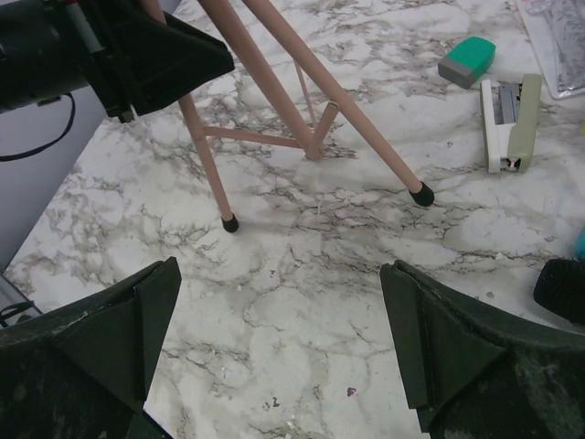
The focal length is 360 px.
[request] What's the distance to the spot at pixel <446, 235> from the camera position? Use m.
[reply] 0.355 m
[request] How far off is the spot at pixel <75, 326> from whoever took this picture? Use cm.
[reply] 8.2 cm
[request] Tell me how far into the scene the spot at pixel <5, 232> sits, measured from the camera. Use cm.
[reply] 67.8 cm
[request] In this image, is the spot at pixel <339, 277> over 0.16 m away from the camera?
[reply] yes
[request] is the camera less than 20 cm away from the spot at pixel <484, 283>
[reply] no
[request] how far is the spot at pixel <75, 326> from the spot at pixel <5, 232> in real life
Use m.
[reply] 0.781 m
